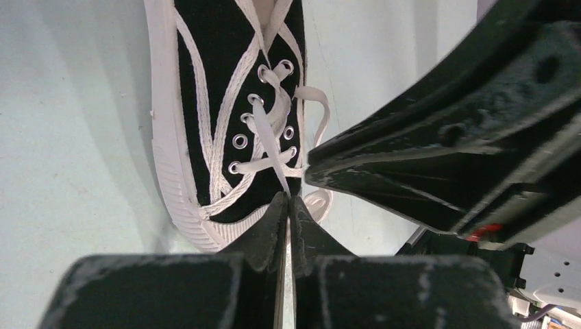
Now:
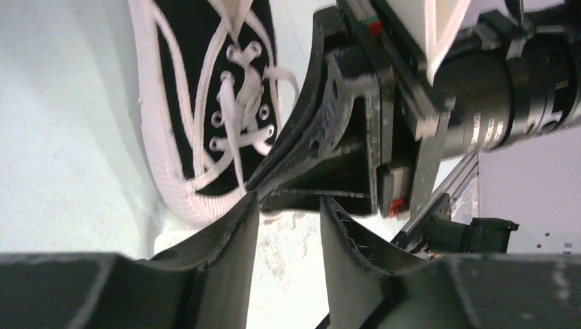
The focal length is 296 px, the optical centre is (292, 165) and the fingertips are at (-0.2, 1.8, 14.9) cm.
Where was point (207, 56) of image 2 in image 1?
[236, 73]
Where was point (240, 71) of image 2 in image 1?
[270, 91]
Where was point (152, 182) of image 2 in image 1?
[161, 203]
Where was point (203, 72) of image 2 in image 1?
[229, 91]
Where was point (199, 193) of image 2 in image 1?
[213, 220]
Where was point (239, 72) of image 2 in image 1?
[269, 92]
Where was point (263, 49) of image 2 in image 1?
[295, 67]
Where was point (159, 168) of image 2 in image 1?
[171, 189]
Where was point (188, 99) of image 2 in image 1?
[209, 119]
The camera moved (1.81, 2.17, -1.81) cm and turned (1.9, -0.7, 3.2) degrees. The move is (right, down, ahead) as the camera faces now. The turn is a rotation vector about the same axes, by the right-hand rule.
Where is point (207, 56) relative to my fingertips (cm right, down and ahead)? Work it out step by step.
In image 1: (236, 73)
Lens distortion: small
Corrected for the turn = (236, 73) rotated by (-1.9, 0.7, -3.2) degrees = (236, 87)
Disparity in y = 87 − 56 = 31 px
Pixels from centre = 87 − 165 = -78 px
Depth = (focal length × move down − pixels from centre × move ahead) / disparity = (296 × 2.17 − (-78) × (-1.81)) / 31 = (642.32 − 141.18) / 31 = 501.14 / 31 = 16.2 cm
Right of the camera = (x − centre x) × depth / focal length = (207 − 292) × 16.2 / 296 = -4.7 cm
Down from the camera = (y − centre y) × depth / focal length = (56 − 165) × 16.2 / 296 = -6.0 cm
Offset = (right, down, depth) − fingertips = (-4.7, -6.0, 16.2) − (-0.2, 1.8, 14.9) = (-4.5, -7.8, 1.3) cm
If I closed now, would that point be between the fingertips? no
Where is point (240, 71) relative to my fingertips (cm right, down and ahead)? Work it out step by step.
In image 1: (270, 91)
Lens distortion: small
Corrected for the turn = (270, 91) rotated by (-1.9, 0.7, -3.2) degrees = (270, 103)
Disparity in y = 103 − 71 = 32 px
Pixels from centre = 103 − 165 = -62 px
Depth = (focal length × move down − pixels from centre × move ahead) / disparity = (296 × 2.17 − (-62) × (-1.81)) / 32 = (642.32 − 112.22) / 32 = 530.1 / 32 = 16.6 cm
Right of the camera = (x − centre x) × depth / focal length = (240 − 292) × 16.6 / 296 = -2.9 cm
Down from the camera = (y − centre y) × depth / focal length = (71 − 165) × 16.6 / 296 = -5.3 cm
Offset = (right, down, depth) − fingertips = (-2.9, -5.3, 16.6) − (-0.2, 1.8, 14.9) = (-2.7, -7.1, 1.7) cm
If I closed now, would that point be between the fingertips? no
